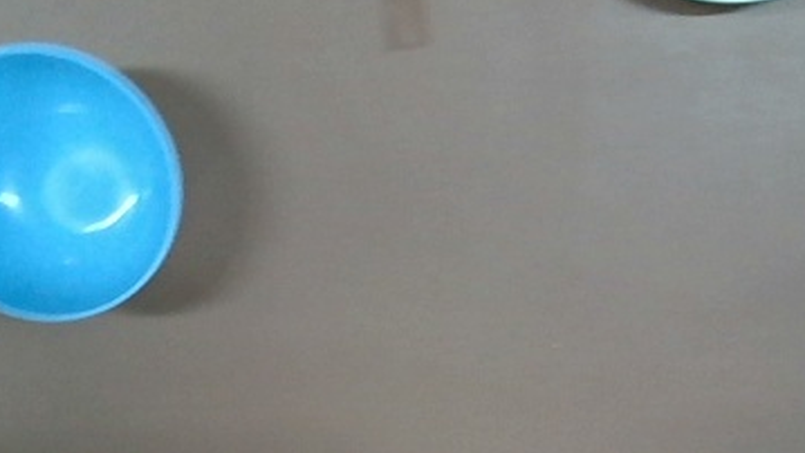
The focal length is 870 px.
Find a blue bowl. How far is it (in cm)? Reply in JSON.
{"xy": [41, 158], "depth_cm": 47.3}
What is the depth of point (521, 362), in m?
0.514
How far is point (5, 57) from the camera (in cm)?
42.0
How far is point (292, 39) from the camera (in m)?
0.469
